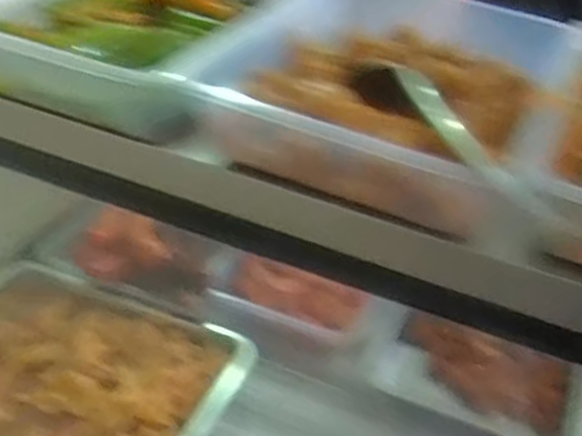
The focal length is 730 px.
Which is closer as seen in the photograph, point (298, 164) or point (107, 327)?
point (298, 164)

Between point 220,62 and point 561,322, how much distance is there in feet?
1.07

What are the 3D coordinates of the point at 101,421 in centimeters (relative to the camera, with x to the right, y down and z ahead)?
(-22.6, 24.4, 88.0)

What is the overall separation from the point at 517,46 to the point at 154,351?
0.59 m

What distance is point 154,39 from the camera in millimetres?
627

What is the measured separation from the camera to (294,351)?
100.2cm

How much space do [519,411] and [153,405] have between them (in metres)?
0.49

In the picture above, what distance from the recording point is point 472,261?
0.47 meters

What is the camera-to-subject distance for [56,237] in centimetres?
105.0

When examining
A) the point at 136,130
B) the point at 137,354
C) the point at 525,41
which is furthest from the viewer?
the point at 137,354

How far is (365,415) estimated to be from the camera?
3.120 feet

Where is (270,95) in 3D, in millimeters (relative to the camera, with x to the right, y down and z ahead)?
(-14, -86, 518)

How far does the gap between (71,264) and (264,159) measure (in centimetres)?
62.5

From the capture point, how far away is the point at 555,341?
480 millimetres

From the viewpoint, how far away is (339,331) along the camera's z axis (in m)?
1.00

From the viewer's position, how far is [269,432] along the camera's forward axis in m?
0.92

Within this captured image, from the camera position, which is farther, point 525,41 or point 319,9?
point 319,9

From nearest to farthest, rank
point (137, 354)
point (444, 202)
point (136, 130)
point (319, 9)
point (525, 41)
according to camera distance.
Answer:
point (444, 202)
point (136, 130)
point (525, 41)
point (319, 9)
point (137, 354)

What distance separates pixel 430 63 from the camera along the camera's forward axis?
0.60 meters

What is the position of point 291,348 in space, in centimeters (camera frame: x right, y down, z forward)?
(0.1, 18.1, 100.3)

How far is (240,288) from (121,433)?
257 millimetres

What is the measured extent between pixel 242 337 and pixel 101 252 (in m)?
0.23

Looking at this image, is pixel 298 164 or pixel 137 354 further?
pixel 137 354
